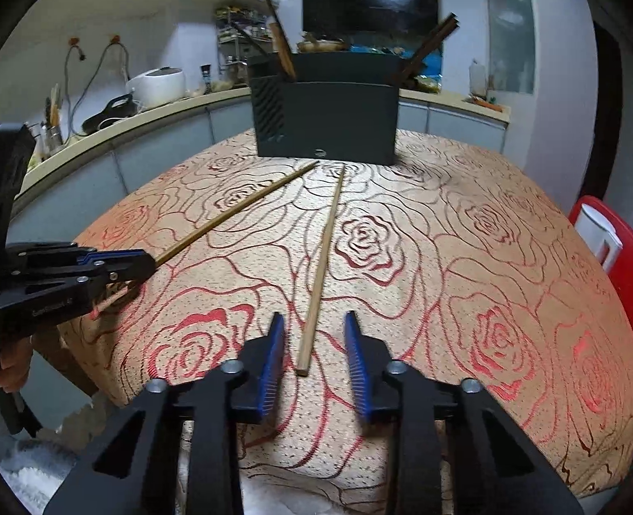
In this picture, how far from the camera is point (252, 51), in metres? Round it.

Estimated at 1.18 metres.

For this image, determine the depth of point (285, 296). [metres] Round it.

Maybe 0.15 metres.

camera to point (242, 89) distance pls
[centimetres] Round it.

Looks like 91 centimetres.

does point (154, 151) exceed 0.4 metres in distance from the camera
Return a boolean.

true

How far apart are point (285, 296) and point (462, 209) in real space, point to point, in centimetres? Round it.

I'd say 21 centimetres.

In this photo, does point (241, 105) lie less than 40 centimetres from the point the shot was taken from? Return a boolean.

false

